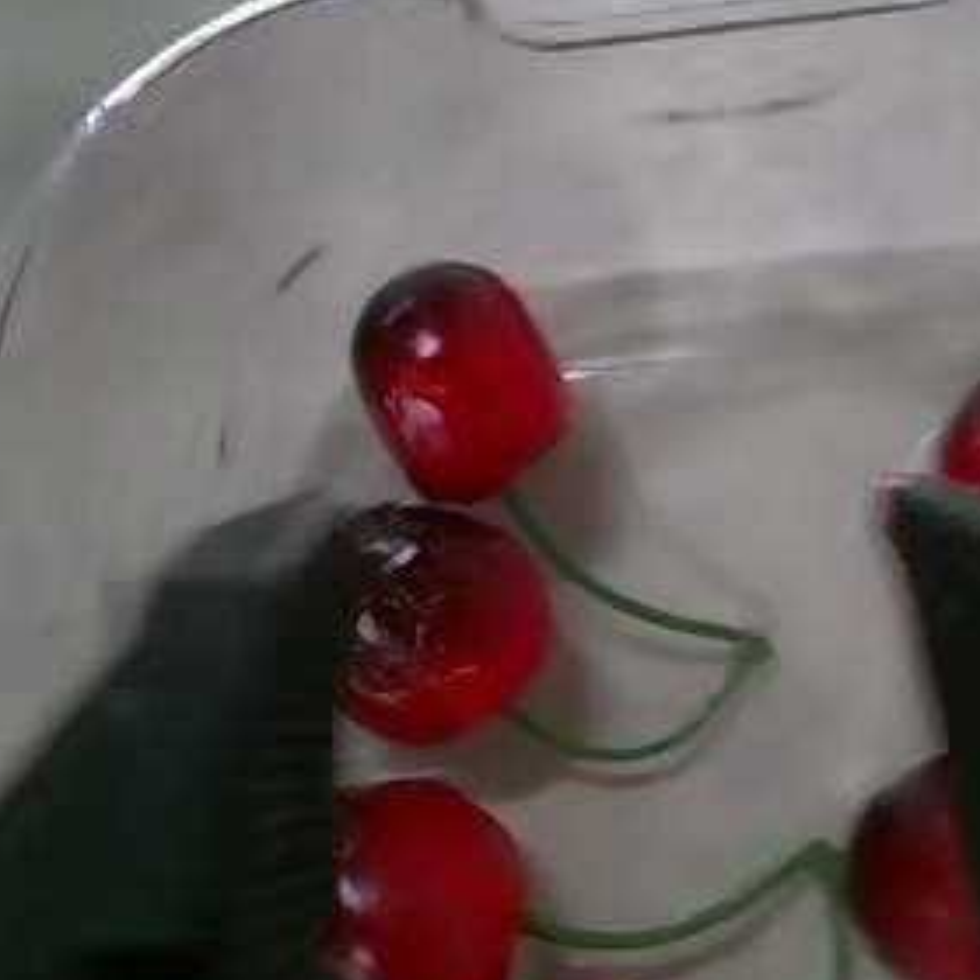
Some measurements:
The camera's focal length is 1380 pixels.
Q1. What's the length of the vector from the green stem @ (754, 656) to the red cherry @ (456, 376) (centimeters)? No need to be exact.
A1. 6cm.

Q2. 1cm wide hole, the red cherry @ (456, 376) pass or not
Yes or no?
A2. No.

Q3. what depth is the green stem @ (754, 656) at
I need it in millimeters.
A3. 190mm.

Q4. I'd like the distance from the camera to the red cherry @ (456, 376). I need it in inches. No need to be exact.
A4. 7in.

